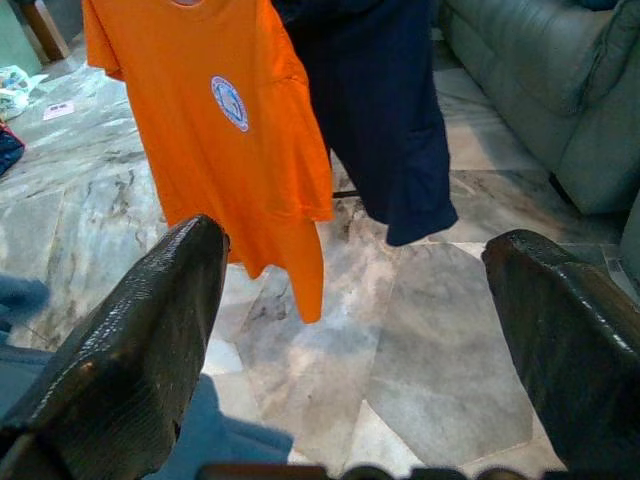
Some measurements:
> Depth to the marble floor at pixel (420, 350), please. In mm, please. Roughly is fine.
790 mm
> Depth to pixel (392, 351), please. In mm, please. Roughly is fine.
794 mm
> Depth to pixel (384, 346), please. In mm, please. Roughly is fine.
802 mm
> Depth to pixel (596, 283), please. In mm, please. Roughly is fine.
70 mm
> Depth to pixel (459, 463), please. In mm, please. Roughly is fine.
650 mm
